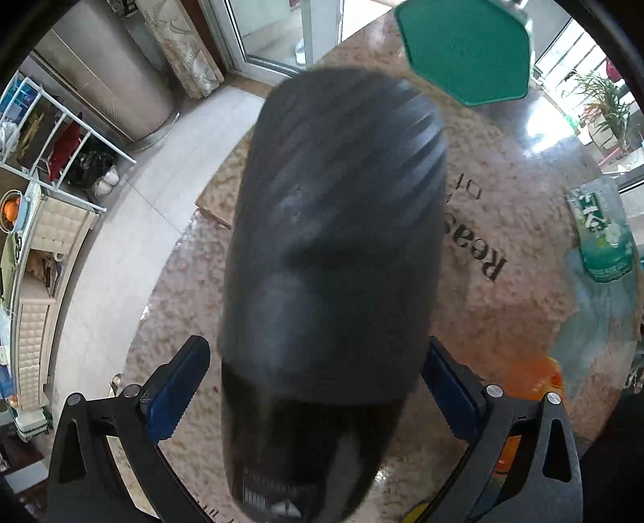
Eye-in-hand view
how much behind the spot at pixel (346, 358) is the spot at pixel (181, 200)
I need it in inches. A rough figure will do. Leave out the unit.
33
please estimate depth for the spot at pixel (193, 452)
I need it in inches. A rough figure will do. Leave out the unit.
4
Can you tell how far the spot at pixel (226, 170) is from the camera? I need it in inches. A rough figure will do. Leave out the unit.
5
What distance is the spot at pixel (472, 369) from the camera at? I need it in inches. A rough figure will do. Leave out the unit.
4
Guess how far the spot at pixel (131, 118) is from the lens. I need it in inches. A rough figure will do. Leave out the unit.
29
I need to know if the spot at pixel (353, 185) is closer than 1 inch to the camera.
no
